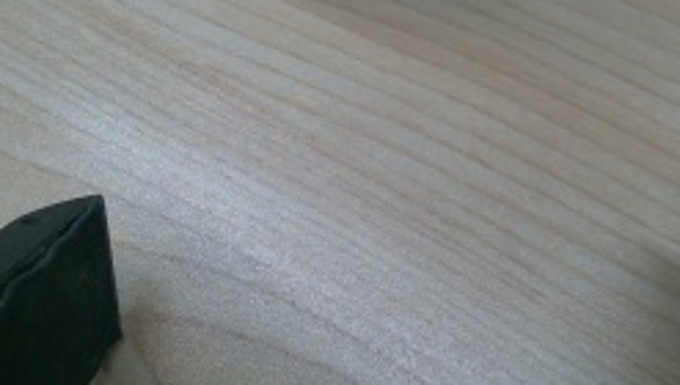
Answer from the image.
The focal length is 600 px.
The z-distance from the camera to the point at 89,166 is 11.0 centimetres.
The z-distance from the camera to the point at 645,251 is 9.9 centimetres.
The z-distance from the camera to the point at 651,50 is 11.8 centimetres.
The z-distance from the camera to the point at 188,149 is 11.1 centimetres.
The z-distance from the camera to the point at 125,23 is 12.4 centimetres.
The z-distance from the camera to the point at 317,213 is 10.4 centimetres.
